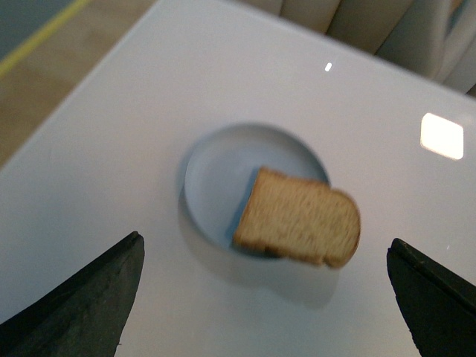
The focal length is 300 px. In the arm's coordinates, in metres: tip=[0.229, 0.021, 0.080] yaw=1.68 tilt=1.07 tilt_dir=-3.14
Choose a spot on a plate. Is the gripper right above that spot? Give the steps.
Plate: at (222, 167)
Spot straight below the gripper: (194, 322)
Gap right in the image ≈ 0.022 m
Gap up in the image ≈ 0.197 m
Image right, in the arm's axes = (cos(yaw), sin(yaw)) = (cos(1.68), sin(1.68)) = (-0.109, 0.994)
Image up, in the arm's axes = (-sin(yaw), cos(yaw)) = (-0.994, -0.109)
Move = gap right * image right + gap up * image up = 0.022 * (-0.109, 0.994) + 0.197 * (-0.994, -0.109) = (-0.198, 0.000) m
Target = tip + move = (0.229, 0.021) + (-0.198, 0.000) = (0.031, 0.021) m
Distance to move = sqrt((-0.198)^2 + 0.000^2) = 0.198 m
Lined up (within 0.02 m)? 0.198 >= 0.02, so no
